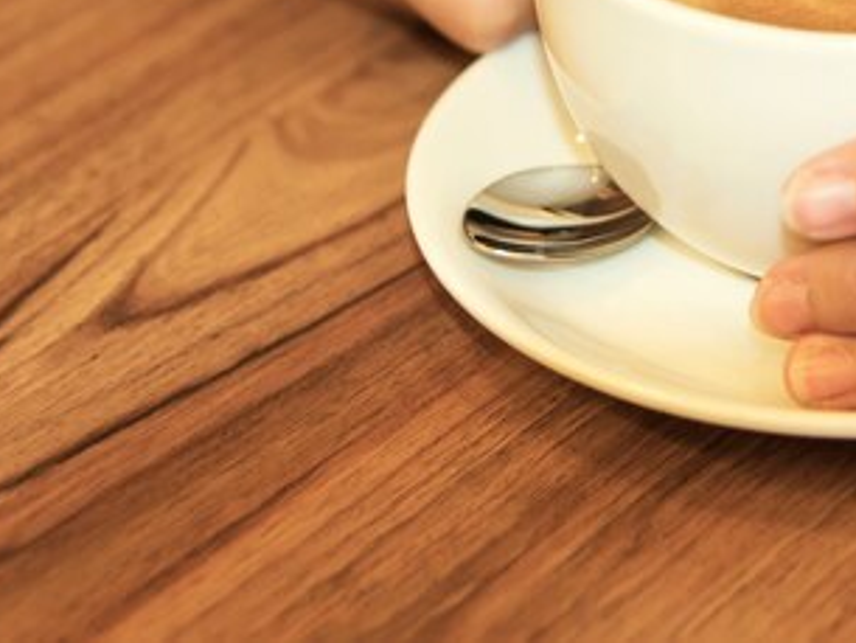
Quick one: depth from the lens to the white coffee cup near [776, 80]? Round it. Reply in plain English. The camera is separated from the white coffee cup near [776, 80] by 21 in.
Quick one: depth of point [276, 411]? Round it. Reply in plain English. The camera is separated from point [276, 411] by 22 in.
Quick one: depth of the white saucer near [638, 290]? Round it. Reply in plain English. The camera is separated from the white saucer near [638, 290] by 23 in.
